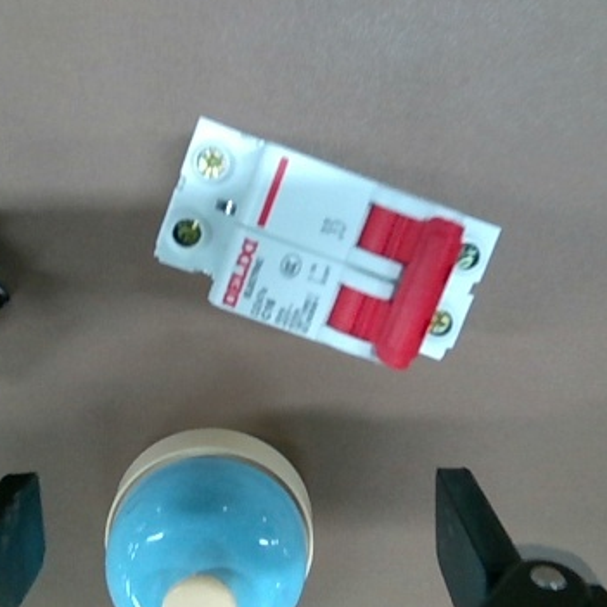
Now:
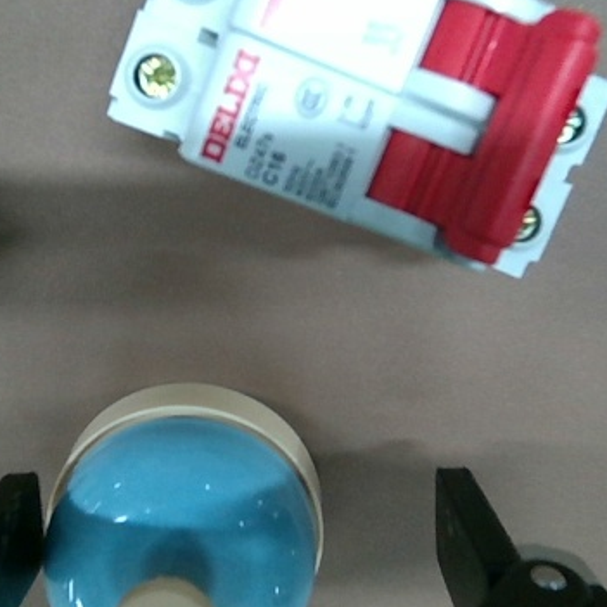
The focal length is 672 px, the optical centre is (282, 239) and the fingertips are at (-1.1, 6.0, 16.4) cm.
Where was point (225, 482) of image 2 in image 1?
[238, 504]
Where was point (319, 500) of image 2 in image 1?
[309, 511]
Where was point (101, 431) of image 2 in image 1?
[144, 467]
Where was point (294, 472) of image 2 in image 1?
[290, 495]
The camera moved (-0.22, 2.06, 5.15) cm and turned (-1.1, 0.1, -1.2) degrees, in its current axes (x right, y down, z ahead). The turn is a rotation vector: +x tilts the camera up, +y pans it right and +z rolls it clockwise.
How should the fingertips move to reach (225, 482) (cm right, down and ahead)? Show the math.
Same point in image 1: (238, 504)
Lens distortion: small
Without the rotation = (238, 504) rotated by (1.1, -0.1, 1.2) degrees = (232, 488)
Shift in x = 232 - 225 = 7 px, too small to triangulate
Estimated depth ≈ 13.3 cm
Right of the camera = (x - centre x) · depth / focal length = (225 - 282) · 13.3 / 672 = -1.1 cm
Down from the camera = (y - centre y) · depth / focal length = (482 - 239) · 13.3 / 672 = 4.8 cm
From the fingertips = (right, down, depth) - fingertips = (-1.1, 4.8, 13.3) - (-1.1, 6.0, 16.4) = (0.0, -1.2, -3.1) cm
If I closed now, would that point be between the fingertips? maybe
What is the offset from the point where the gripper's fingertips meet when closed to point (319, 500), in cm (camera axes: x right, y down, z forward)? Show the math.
Same point in image 1: (309, 511)
Lens distortion: small
Without the rotation = (309, 511) rotated by (1.1, -0.1, 1.2) degrees = (302, 497)
Shift in x = 302 - 319 = -17 px
Pixels from centre = 302 - 282 = 20 px
Depth = (focal length · move right - pixels from centre · move ahead) / shift = (672 · (-0.22) - 20 · 5.15) / (-17) = (-147.84 - 103) / (-17) = -250.84 / (-17) = 14.8 cm
Right of the camera = (x - centre x) · depth / focal length = (319 - 282) · 14.8 / 672 = 0.8 cm
Down from the camera = (y - centre y) · depth / focal length = (500 - 239) · 14.8 / 672 = 5.7 cm
From the fingertips = (right, down, depth) - fingertips = (0.8, 5.7, 14.8) - (-1.1, 6.0, 16.4) = (1.9, -0.3, -1.6) cm
If I closed now, would that point be between the fingertips? yes
